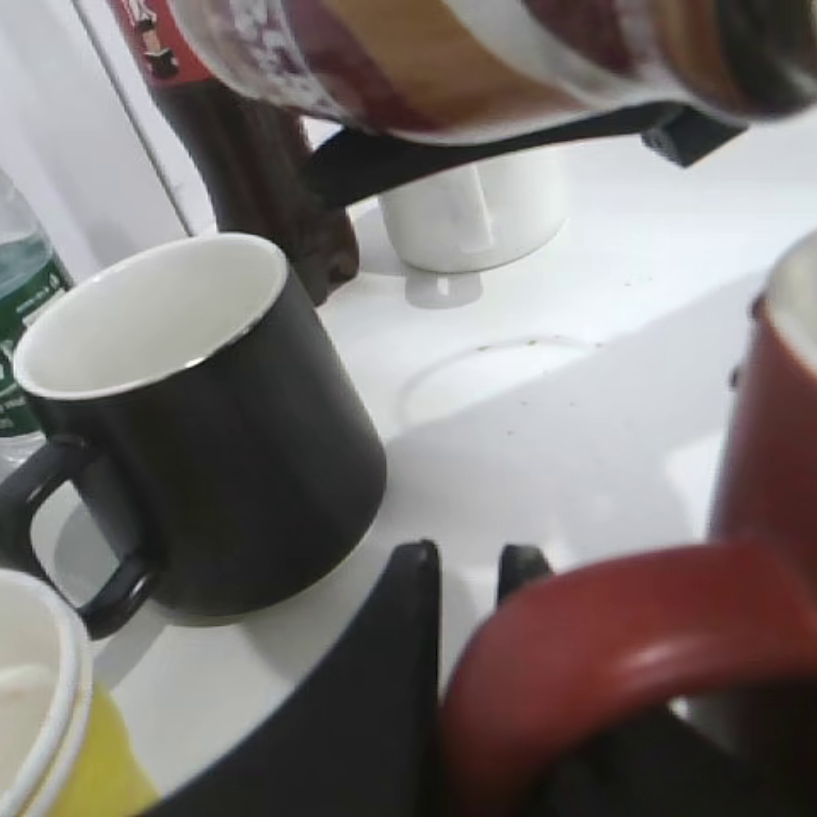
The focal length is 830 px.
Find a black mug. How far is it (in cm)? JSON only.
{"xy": [196, 404], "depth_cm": 18.1}
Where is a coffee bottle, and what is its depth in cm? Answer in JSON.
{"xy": [249, 148], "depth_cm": 27.7}
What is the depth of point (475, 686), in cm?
7.2
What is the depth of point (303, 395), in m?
0.200
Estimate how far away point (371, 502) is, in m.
0.223
